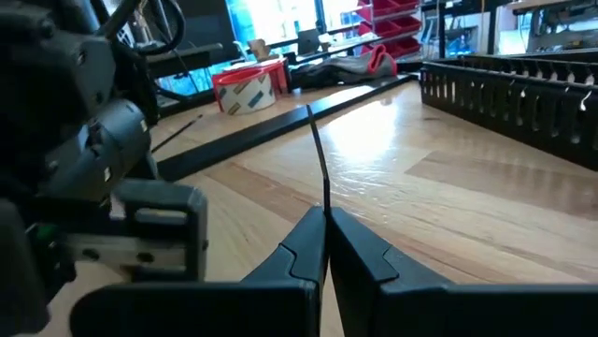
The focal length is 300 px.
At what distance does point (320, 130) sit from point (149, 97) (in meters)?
0.176

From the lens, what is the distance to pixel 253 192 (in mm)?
236

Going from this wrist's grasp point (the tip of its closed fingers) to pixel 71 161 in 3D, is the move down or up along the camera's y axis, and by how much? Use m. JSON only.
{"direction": "up", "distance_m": 0.022}

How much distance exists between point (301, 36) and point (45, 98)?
2971 millimetres

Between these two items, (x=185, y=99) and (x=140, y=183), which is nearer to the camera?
(x=140, y=183)

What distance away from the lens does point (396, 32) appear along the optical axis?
372.4 cm

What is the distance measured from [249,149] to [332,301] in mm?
226

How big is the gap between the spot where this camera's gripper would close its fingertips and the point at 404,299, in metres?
0.061

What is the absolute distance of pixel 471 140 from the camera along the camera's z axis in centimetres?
24.6

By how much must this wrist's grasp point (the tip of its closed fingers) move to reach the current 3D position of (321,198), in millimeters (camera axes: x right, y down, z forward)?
(5, 2, 99)

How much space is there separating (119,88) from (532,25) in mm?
3515

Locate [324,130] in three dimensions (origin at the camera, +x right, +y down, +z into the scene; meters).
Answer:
(0.028, -0.043, 0.339)

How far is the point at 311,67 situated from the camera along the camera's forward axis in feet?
1.893

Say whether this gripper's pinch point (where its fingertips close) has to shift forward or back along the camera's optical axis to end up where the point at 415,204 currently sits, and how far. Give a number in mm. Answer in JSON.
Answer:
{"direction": "forward", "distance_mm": 73}

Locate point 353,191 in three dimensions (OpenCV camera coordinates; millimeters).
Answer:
(37, 15, 209)

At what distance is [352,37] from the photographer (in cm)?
361.9

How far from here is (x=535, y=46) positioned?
8.790 ft

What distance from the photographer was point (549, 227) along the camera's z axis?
14.4 centimetres

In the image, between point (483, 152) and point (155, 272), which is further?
point (483, 152)

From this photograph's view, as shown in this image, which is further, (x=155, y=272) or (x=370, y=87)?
(x=370, y=87)

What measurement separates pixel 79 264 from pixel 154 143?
0.856ft

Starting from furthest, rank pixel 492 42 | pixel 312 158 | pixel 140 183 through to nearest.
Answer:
pixel 492 42 → pixel 312 158 → pixel 140 183

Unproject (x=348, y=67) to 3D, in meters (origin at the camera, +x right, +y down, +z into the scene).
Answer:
(0.085, -0.177, 0.529)

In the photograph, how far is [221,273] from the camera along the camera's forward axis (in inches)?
6.27

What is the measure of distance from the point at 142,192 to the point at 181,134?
365mm

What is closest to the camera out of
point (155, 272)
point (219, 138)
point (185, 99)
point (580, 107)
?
point (155, 272)

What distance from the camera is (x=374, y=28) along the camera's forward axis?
12.242ft
